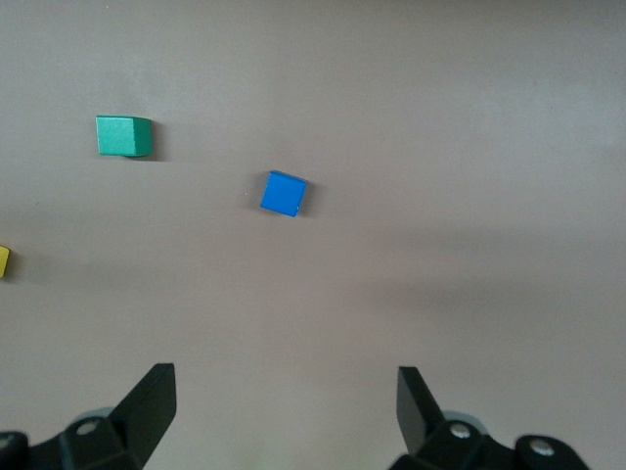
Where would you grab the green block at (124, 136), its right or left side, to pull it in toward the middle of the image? right
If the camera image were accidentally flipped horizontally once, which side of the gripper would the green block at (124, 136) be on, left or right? right
